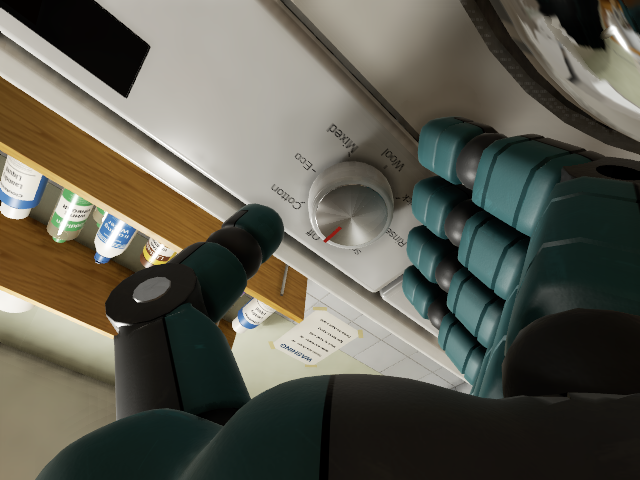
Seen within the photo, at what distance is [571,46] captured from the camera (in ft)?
0.398

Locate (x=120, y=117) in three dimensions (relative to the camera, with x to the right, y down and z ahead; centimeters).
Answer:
(-11.4, -7.0, 17.9)

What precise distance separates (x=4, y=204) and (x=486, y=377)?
0.953 metres

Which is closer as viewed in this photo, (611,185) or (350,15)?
(611,185)

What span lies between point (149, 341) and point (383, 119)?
0.489ft

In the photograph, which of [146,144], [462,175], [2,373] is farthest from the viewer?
[2,373]

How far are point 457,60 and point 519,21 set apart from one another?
0.103 feet

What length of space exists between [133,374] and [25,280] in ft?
3.305

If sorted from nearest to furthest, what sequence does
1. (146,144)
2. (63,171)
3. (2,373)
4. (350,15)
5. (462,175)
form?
1. (462,175)
2. (350,15)
3. (146,144)
4. (63,171)
5. (2,373)

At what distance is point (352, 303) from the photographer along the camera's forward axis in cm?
25.5

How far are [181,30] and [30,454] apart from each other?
1659 millimetres

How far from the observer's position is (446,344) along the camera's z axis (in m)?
0.158

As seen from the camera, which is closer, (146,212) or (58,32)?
(58,32)

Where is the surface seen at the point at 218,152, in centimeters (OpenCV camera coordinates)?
(-5.9, -5.1, 18.2)

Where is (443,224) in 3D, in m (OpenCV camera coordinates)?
(0.056, -0.007, 0.142)

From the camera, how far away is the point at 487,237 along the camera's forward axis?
0.115 metres

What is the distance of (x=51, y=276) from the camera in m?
0.851

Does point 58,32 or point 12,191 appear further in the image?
point 12,191

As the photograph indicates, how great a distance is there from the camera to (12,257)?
0.817 m

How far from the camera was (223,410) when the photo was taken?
82 mm

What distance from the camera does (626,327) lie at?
0.143 ft

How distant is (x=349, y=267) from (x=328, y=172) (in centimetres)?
8.0

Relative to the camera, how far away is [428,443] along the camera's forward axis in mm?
27
